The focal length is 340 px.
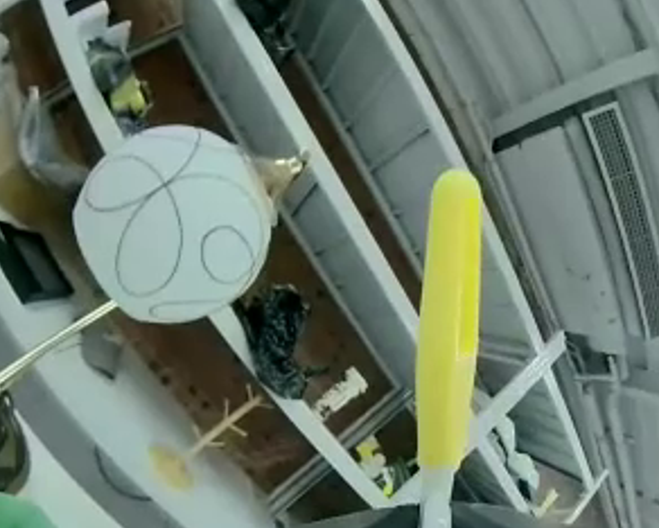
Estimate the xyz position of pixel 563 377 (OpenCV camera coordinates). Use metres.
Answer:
(1.681, 0.791, 1.991)

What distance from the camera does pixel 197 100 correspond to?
1562mm

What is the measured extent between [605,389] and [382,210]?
6.316 feet

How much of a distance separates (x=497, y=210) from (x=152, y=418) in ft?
6.591

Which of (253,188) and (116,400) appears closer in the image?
(253,188)

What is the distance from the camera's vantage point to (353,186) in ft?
5.563

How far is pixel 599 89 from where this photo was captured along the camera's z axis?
1.215 m

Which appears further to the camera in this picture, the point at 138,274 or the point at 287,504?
the point at 287,504

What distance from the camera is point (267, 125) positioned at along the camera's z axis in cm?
113.9

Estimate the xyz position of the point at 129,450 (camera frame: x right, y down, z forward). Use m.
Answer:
(-0.551, 0.450, 0.795)

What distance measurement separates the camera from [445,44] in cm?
189.8

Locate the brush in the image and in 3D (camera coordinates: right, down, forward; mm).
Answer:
(441, 364), at (31, 28, 90)

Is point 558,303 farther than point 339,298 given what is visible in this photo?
Yes

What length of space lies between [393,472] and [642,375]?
2018mm

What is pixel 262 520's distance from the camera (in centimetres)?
114.9

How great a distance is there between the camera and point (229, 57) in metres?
1.102

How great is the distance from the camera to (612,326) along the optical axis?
150.6cm

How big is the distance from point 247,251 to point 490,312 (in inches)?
54.48
